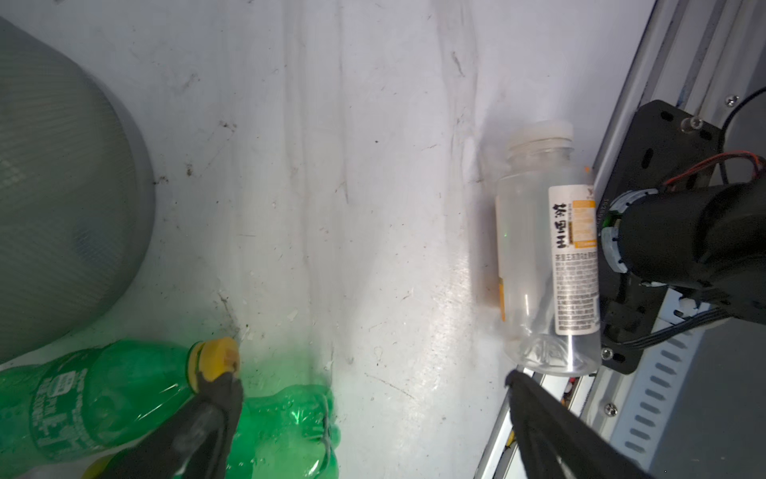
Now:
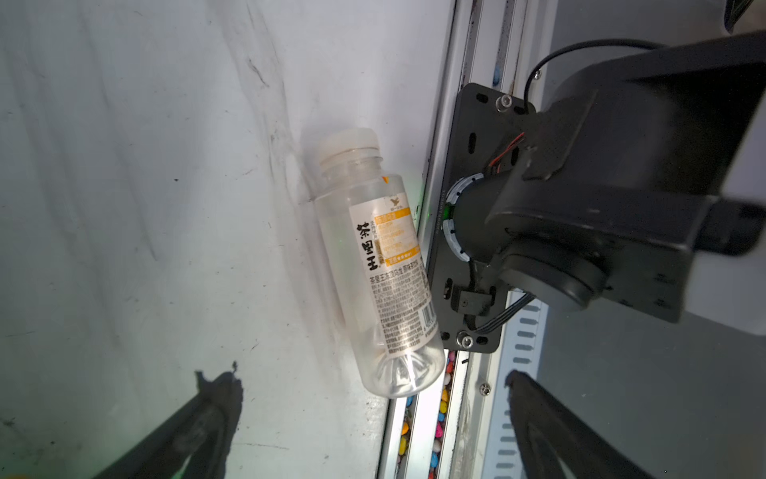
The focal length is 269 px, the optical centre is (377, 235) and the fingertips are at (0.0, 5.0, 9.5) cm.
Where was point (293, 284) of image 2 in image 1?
[449, 252]
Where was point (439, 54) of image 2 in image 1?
[624, 69]
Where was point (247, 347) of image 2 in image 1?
[399, 295]
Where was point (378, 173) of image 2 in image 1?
[569, 163]
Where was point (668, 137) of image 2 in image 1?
out of view
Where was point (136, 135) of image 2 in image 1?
[355, 100]
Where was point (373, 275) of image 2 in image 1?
[559, 253]
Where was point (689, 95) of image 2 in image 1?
out of view
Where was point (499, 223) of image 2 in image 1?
[749, 224]
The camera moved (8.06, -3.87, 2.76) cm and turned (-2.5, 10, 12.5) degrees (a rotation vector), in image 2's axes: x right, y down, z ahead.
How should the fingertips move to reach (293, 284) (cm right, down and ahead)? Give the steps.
Match in image 1: (449, 252)
Lens distortion: small
With the camera's turn undone = (449, 252) rotated by (2.5, -10, -12.5) degrees = (401, 229)
Disparity in x = 401 − 293 = 108 px
Pixels from centre = 401 − 377 = 24 px
Depth = (focal length × move right − pixels from centre × move ahead) / disparity = (269 × 8.06 − 24 × 2.76) / 108 = (2168.14 − 66.24) / 108 = 2101.9 / 108 = 19.5 cm
Right of the camera ≈ -6.0 cm
Down from the camera ≈ 3.3 cm
Offset = (right, down, depth) − fingertips = (-6.0, 3.3, 19.5) − (0.0, 5.0, 9.5) = (-6.0, -1.7, 10.0) cm
Between the fingers? no
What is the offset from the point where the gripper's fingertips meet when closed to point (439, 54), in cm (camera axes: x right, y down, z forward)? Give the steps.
Match in image 1: (624, 69)
Lens distortion: small
With the camera's turn undone = (624, 69) rotated by (2.5, -10, -12.5) degrees = (518, 33)
Disparity in x = 518 − 439 = 79 px
Pixels from centre = 518 − 377 = 141 px
Depth = (focal length × move right − pixels from centre × move ahead) / disparity = (269 × 8.06 − 141 × 2.76) / 79 = (2168.14 − 389.16) / 79 = 1778.98 / 79 = 22.5 cm
Right of the camera ≈ 5.3 cm
Down from the camera ≈ -14.2 cm
Offset = (right, down, depth) − fingertips = (5.3, -14.2, 22.5) − (0.0, 5.0, 9.5) = (5.3, -19.2, 13.0) cm
Between the fingers? no
